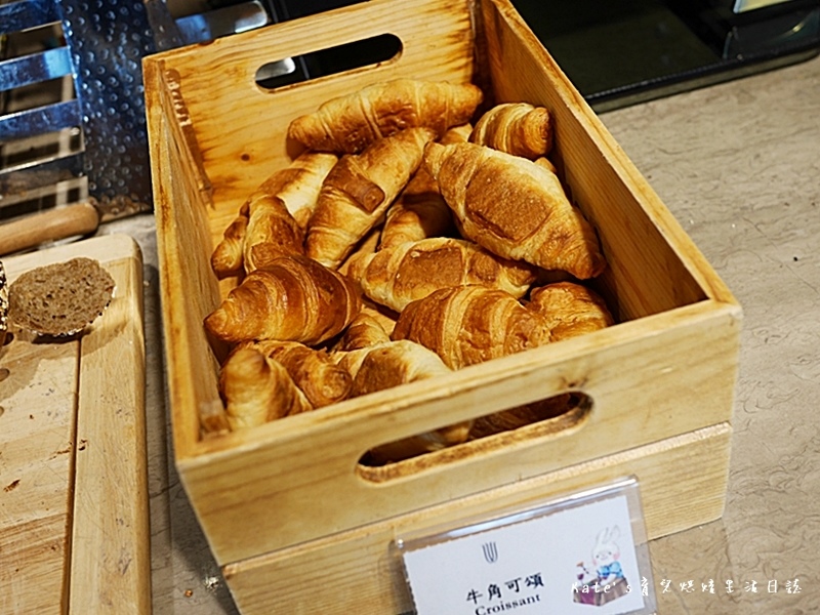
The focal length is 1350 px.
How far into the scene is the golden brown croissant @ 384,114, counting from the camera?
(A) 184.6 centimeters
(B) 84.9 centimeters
(B) 84.9 centimeters
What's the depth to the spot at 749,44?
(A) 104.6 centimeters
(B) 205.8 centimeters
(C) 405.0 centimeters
(A) 104.6 centimeters
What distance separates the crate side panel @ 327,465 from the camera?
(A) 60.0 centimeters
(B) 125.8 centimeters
(A) 60.0 centimeters
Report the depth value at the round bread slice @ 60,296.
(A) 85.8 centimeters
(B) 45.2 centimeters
(A) 85.8 centimeters
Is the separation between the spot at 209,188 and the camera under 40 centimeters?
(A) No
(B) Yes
(A) No
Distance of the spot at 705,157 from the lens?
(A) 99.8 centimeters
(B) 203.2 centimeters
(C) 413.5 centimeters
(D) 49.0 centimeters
(A) 99.8 centimeters
